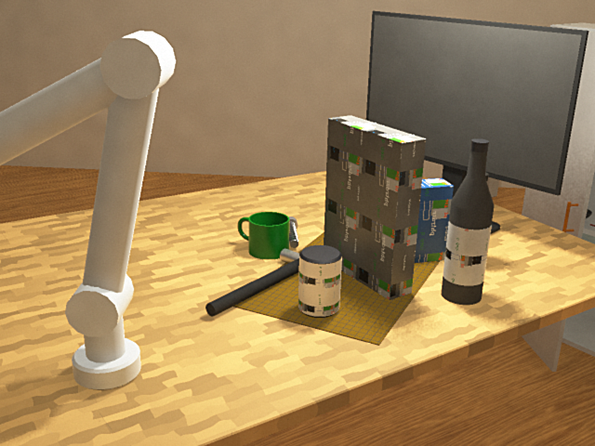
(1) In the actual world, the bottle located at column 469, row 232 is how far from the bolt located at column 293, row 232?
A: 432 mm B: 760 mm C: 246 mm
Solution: A
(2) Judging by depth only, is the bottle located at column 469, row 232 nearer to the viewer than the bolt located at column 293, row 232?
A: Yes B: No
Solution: A
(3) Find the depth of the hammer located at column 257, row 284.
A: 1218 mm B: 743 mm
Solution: A
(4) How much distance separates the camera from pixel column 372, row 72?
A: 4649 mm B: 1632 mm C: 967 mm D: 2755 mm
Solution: B
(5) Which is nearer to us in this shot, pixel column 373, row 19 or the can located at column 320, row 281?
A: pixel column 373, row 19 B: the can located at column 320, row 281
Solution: B
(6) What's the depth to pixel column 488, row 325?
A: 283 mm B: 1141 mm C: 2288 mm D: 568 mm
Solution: B
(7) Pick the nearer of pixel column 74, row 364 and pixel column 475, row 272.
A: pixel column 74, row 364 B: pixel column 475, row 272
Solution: A
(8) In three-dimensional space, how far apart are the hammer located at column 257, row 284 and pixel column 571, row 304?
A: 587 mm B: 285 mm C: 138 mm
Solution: A
